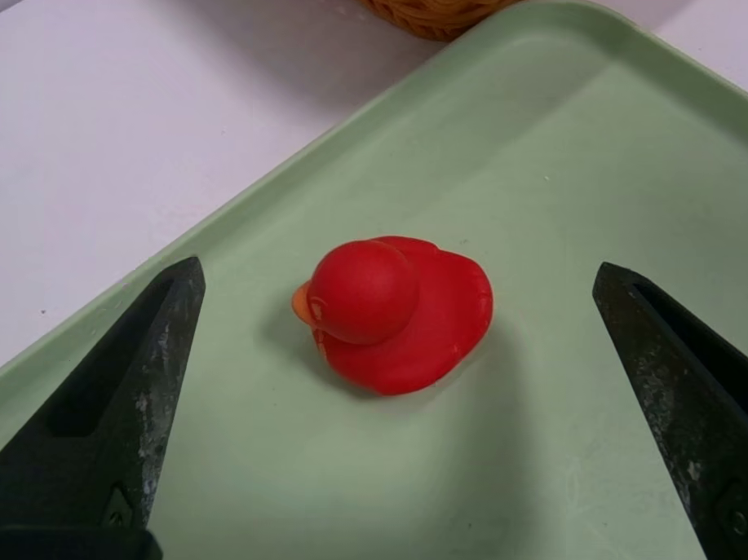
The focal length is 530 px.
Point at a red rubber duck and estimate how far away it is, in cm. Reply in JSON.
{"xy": [391, 304], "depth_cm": 12.8}
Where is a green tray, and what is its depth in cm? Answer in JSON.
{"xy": [562, 153], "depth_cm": 18.6}
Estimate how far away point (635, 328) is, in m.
0.104
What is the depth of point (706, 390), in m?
0.082
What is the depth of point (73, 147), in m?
0.203
